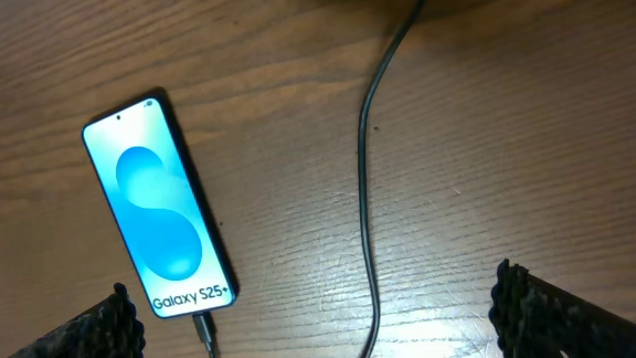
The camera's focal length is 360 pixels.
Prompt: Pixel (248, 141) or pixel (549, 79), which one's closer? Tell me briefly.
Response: Pixel (549, 79) is nearer the lens.

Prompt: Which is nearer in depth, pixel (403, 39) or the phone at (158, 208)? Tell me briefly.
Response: Pixel (403, 39) is the nearer one.

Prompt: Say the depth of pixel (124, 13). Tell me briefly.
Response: Estimated at 9.5 inches.

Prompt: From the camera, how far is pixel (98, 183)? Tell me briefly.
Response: About 10.5 inches from the camera.

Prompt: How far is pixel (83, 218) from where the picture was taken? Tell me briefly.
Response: I'd say 10.8 inches.

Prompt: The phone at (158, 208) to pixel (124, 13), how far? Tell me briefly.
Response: About 5.4 inches apart.

